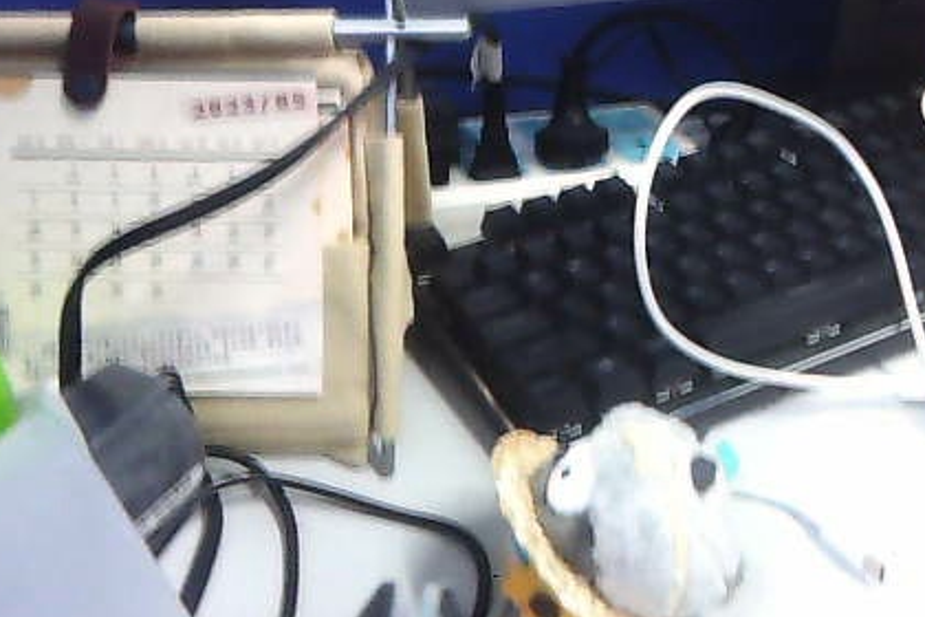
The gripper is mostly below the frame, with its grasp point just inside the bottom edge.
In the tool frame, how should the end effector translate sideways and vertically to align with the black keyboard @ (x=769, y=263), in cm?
right by 11.2 / down by 14.1

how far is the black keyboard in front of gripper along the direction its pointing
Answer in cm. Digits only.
28.2

